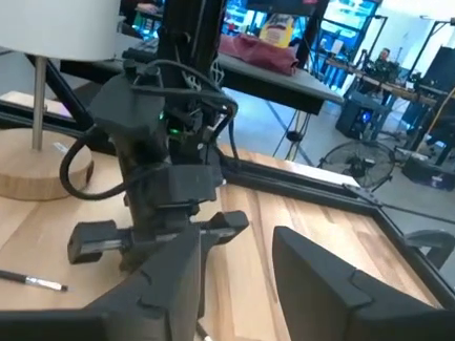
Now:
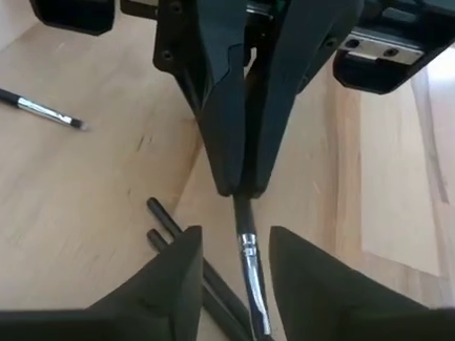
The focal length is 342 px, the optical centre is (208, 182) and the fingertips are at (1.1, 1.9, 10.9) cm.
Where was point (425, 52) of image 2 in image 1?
[236, 231]
